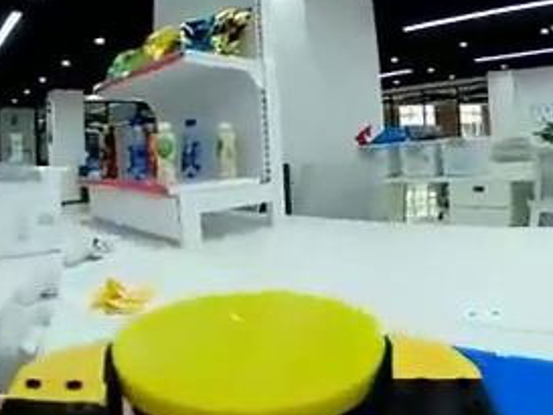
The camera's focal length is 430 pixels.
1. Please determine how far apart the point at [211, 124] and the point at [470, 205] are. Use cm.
About 168.7 centimetres apart.
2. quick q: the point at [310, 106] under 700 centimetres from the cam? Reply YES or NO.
YES
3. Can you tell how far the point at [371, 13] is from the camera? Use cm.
About 367.7 centimetres.
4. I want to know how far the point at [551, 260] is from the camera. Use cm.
Around 71.1 centimetres.
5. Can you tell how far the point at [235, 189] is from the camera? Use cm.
Estimated at 124.2 centimetres.
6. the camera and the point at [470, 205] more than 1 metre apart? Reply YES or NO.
YES
